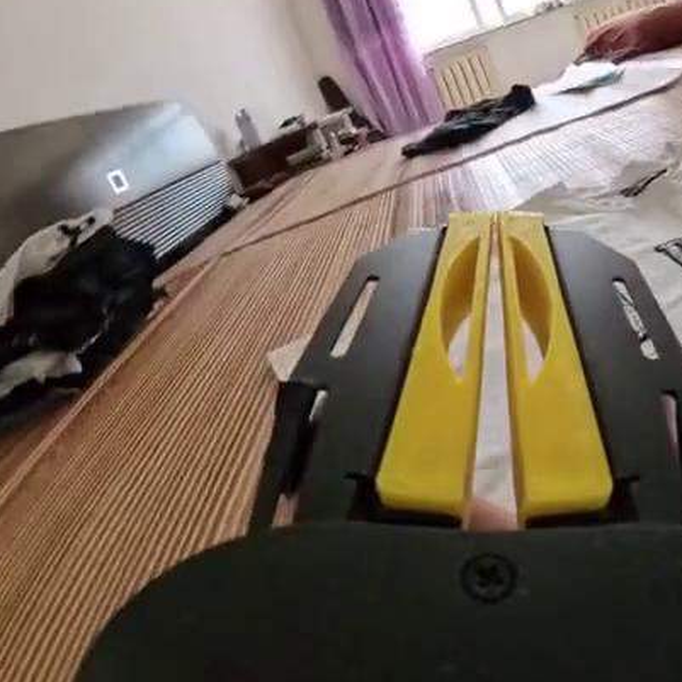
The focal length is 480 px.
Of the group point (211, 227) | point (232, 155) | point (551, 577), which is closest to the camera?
point (551, 577)

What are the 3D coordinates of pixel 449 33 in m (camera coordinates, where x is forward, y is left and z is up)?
(3.795, -0.908, 2.862)

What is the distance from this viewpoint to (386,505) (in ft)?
0.239

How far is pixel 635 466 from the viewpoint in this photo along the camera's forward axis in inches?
2.51

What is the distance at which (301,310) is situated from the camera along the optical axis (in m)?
0.771

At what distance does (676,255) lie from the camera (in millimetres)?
393

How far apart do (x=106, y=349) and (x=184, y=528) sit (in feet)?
2.254

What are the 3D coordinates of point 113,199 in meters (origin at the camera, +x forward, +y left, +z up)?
(1.684, 0.869, 0.463)

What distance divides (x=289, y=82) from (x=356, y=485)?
436.0 cm

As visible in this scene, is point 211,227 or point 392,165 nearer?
point 392,165

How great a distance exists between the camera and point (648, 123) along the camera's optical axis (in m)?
0.719

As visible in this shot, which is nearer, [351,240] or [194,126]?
[351,240]

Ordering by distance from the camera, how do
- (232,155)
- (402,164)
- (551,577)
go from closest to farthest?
(551,577)
(402,164)
(232,155)

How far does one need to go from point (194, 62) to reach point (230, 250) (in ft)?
6.133

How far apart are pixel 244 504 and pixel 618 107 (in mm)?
1089

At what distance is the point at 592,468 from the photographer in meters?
0.066

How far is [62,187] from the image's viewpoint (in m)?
1.462

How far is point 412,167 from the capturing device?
1.312 m

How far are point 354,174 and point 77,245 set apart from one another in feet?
3.305

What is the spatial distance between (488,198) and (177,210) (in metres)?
1.626

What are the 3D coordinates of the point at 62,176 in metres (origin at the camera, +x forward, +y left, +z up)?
(1.477, 0.979, 0.479)

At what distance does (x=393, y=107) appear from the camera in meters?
4.086

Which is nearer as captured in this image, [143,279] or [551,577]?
[551,577]
